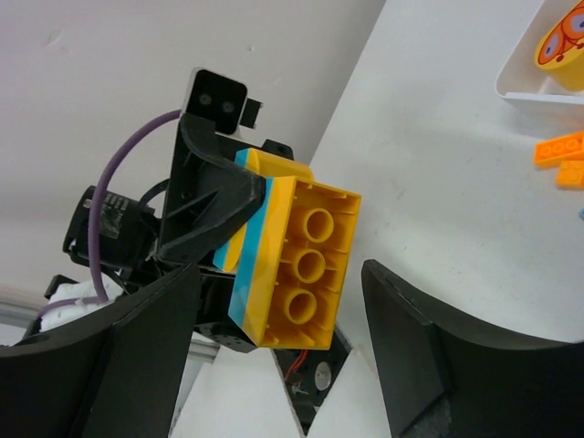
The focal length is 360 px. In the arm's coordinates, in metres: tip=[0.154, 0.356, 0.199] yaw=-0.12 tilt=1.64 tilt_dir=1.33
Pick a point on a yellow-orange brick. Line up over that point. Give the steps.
Yellow-orange brick: at (564, 148)
Spot straight below the gripper: (281, 268)
Error right in the picture ≈ 0.086 m
Error up in the picture ≈ 0.109 m
Picture right, in the arm's axes = (cos(yaw), sin(yaw)) = (cos(-0.12), sin(-0.12)) = (0.993, -0.120)
Picture up, in the arm's axes = (-sin(yaw), cos(yaw)) = (0.120, 0.993)
Move = error right × picture right + error up × picture up = 0.086 × (0.993, -0.120) + 0.109 × (0.120, 0.993) = (0.098, 0.098) m
Target = tip + move = (0.154, 0.356) + (0.098, 0.098) = (0.252, 0.454) m
Length of the move = √(0.098² + 0.098²) = 0.139 m
Lined up already (within 0.02 m)? 0.139 ≥ 0.02, so no
